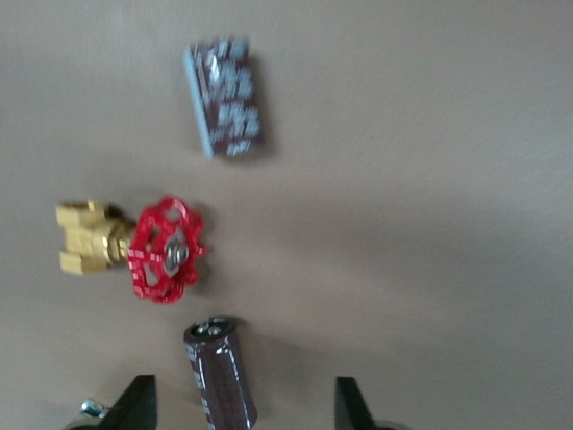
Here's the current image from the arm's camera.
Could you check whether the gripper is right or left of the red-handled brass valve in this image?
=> right
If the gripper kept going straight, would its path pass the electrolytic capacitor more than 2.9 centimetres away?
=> no
